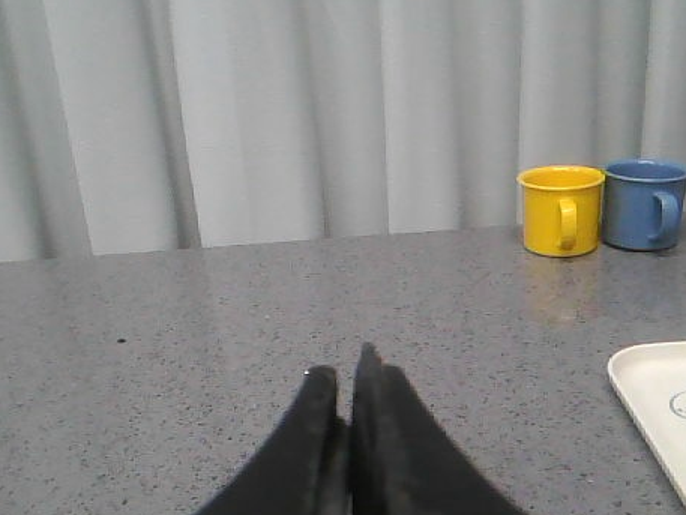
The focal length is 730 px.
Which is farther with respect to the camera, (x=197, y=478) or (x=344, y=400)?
(x=344, y=400)

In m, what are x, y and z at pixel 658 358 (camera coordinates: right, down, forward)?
(0.205, 0.065, 0.477)

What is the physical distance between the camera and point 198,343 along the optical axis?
0.572 meters

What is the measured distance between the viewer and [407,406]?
10.4 cm

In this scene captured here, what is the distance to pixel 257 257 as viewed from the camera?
0.742m

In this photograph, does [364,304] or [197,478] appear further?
[364,304]

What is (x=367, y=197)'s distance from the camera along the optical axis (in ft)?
2.522

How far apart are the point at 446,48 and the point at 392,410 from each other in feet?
2.141

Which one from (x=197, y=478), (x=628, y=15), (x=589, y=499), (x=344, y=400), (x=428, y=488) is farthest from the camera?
(x=628, y=15)

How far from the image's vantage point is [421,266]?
2.240 feet

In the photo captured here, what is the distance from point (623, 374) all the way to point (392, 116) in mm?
364

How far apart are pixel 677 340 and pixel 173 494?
348 mm

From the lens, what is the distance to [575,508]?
363mm

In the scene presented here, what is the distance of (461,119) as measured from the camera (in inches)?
29.03

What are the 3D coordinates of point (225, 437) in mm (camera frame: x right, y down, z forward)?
(-71, 109, 449)

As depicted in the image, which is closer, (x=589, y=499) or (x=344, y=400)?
(x=589, y=499)

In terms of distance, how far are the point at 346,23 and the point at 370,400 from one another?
64.7 centimetres

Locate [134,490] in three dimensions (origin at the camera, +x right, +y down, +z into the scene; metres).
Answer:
(-0.114, 0.127, 0.410)

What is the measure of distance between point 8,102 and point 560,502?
640mm

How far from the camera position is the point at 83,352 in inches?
22.64

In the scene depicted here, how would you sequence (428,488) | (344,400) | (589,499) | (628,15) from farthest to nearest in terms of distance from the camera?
(628,15), (344,400), (589,499), (428,488)

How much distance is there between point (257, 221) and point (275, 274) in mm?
94

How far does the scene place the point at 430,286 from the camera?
639 millimetres
